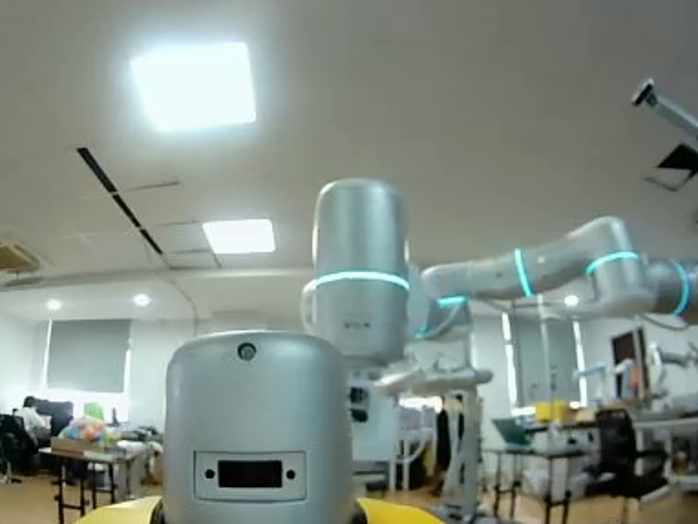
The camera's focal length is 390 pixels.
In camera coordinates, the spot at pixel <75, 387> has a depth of 4.4 m.
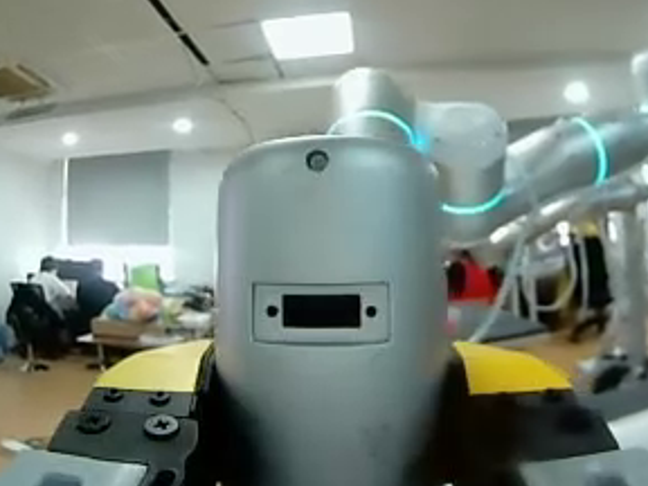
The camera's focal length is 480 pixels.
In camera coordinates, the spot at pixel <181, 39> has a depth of 3.0 m.
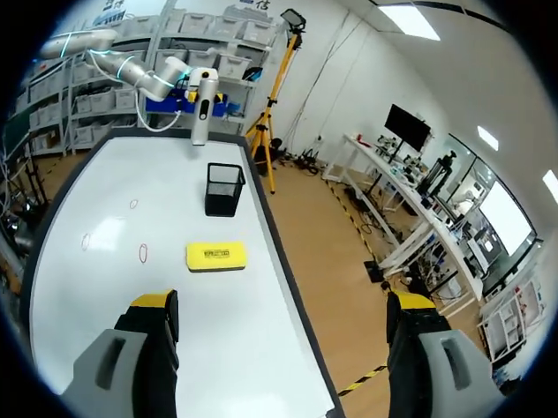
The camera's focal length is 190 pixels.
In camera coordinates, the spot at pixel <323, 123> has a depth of 2.6 m.
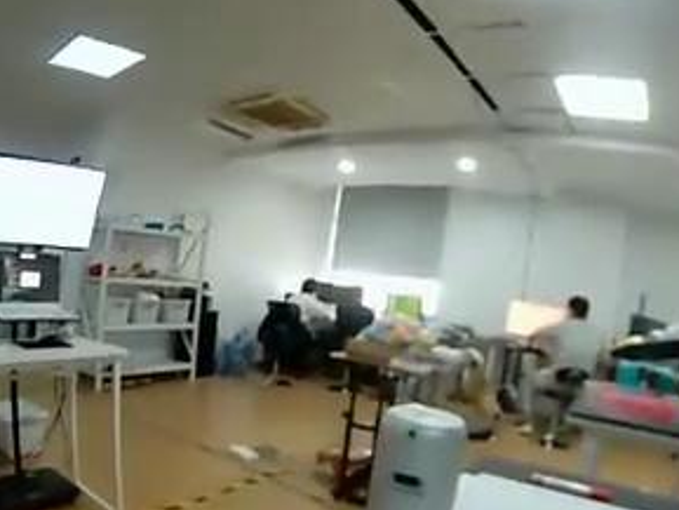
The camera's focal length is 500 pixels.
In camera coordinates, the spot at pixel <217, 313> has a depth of 5.5 m.
